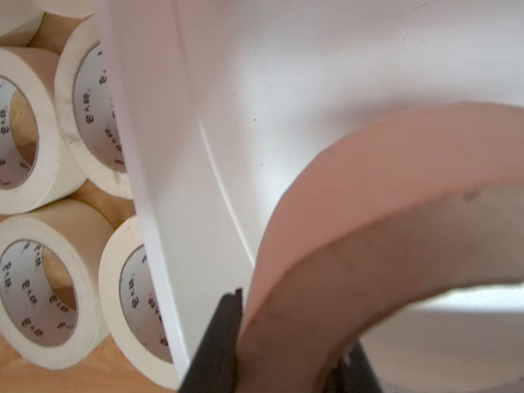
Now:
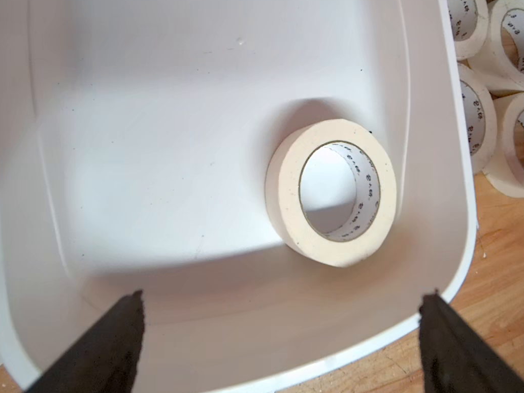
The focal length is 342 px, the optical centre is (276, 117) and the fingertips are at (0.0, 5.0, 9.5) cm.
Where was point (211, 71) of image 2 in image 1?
[427, 35]
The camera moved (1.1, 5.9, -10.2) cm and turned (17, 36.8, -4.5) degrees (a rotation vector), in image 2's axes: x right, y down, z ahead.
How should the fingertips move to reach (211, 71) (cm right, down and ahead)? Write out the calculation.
Match in image 1: (427, 35)
Lens distortion: small
Corrected for the turn = (427, 35) rotated by (-17, -36.8, 4.5) degrees = (197, 146)
Shift in y = 146 - 71 = 75 px
Pixels from centre = 146 - 117 = 29 px
Depth = (focal length * move down - pixels from centre * move ahead) / shift = (342 * 5.9 - 29 * (-10.2)) / 75 = (2017.8 - (-295.8)) / 75 = 2313.6 / 75 = 30.8 cm
Right of the camera ≈ -5.8 cm
Down from the camera ≈ -3.9 cm
Offset = (right, down, depth) - fingertips = (-5.8, -3.9, 30.8) - (0.0, 5.0, 9.5) = (-5.8, -8.9, 21.3) cm
Between the fingers? no
